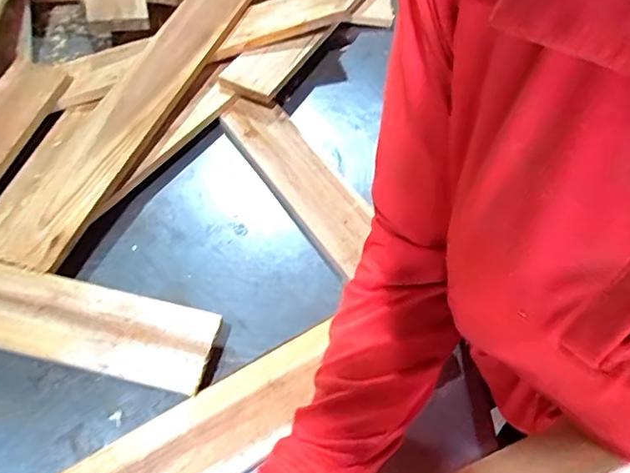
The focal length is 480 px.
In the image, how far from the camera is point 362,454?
12.70 inches

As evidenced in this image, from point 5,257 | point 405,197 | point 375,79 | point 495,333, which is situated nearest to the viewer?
point 495,333

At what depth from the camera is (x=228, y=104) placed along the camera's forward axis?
651 mm

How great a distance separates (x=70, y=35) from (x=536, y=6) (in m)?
0.813

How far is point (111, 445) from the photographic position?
406 millimetres

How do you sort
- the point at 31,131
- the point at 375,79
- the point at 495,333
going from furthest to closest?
the point at 375,79
the point at 31,131
the point at 495,333

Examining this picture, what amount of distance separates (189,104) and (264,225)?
0.644ft

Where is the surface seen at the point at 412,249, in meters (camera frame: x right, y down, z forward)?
(0.067, 0.009, 0.330)

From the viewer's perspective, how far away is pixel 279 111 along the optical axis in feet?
2.166

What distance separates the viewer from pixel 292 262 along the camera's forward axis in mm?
540

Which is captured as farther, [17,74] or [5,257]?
[17,74]

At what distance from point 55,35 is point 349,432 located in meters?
0.758

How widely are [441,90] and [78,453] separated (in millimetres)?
425

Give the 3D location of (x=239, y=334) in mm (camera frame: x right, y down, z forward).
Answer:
(-78, 102, 489)

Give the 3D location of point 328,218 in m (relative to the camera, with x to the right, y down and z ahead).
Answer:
(0.015, -0.021, 0.559)

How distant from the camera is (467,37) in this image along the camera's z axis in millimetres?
205

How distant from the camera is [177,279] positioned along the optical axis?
518 mm

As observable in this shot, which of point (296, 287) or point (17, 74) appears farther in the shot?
point (17, 74)

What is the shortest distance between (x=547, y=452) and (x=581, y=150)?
17.4cm

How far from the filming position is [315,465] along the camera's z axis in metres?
0.321

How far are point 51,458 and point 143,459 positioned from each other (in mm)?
91

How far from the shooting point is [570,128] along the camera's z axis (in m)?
0.177

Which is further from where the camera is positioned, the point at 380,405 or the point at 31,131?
the point at 31,131
